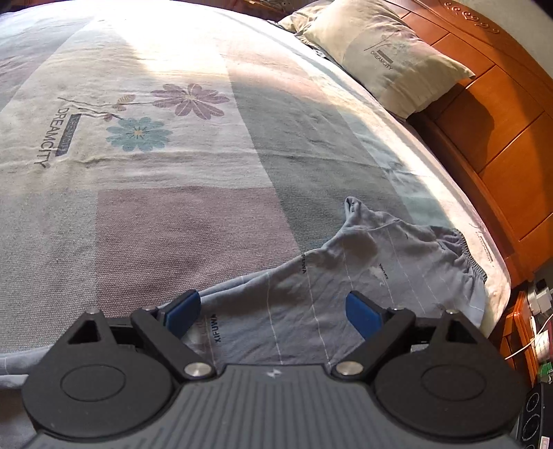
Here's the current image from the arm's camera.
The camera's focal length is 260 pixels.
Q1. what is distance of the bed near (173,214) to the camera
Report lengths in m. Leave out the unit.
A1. 0.198

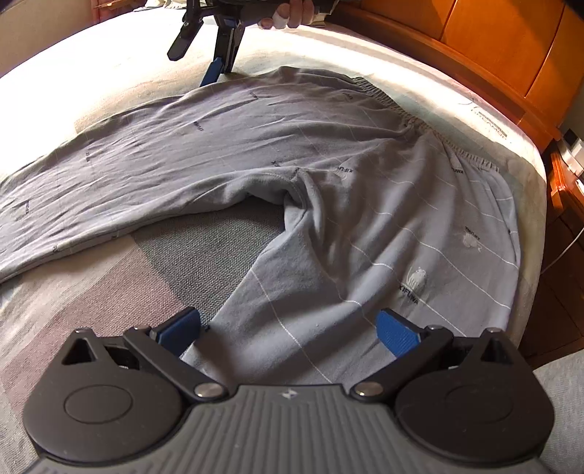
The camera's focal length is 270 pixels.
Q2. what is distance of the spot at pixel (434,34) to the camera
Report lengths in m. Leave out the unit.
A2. 0.462

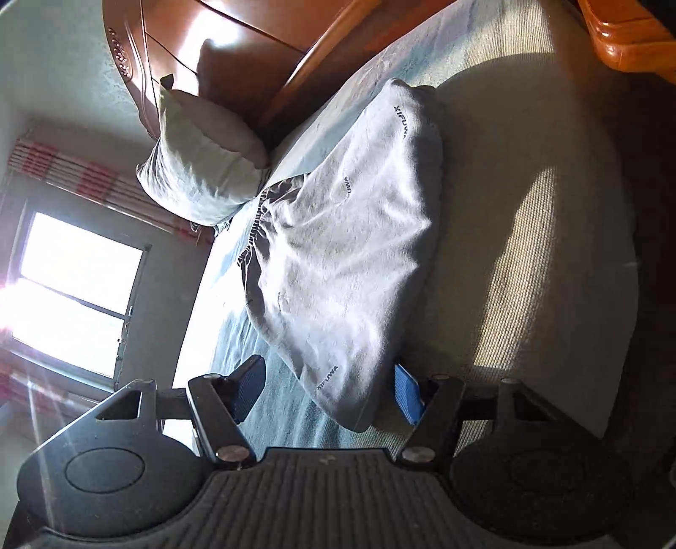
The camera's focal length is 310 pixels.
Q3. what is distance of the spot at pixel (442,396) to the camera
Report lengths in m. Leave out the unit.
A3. 0.080

